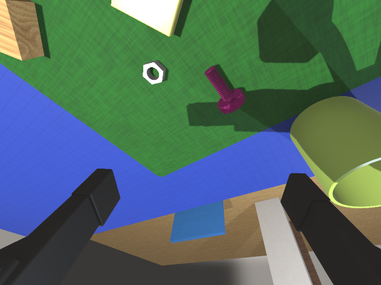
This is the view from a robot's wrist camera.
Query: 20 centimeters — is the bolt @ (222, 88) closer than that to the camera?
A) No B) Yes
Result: B
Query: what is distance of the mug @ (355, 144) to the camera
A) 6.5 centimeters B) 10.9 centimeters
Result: B
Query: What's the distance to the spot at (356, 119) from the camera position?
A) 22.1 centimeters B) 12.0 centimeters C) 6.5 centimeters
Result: B
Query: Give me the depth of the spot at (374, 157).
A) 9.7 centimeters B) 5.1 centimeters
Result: A
